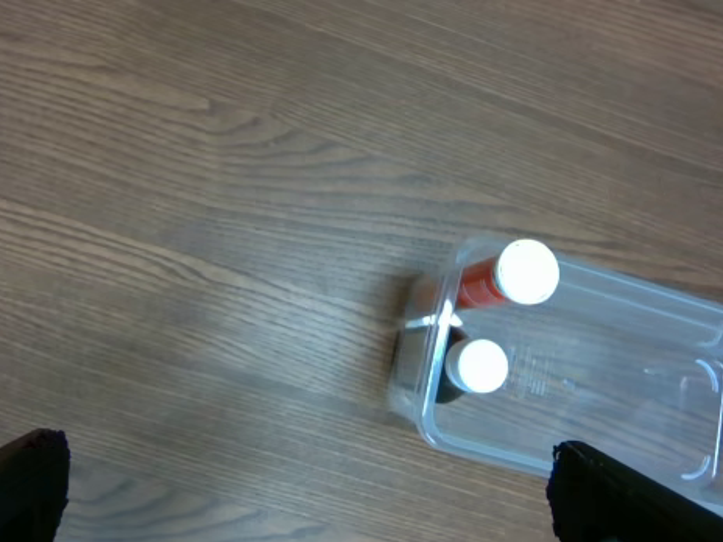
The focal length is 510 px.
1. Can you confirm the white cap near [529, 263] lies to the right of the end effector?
yes
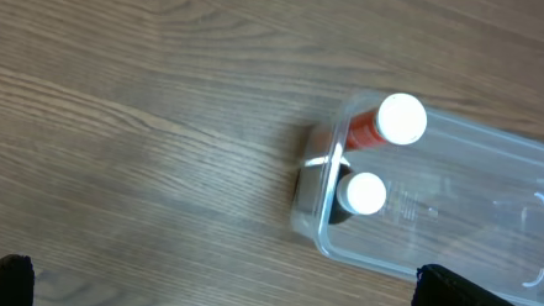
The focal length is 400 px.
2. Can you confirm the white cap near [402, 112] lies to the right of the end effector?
yes
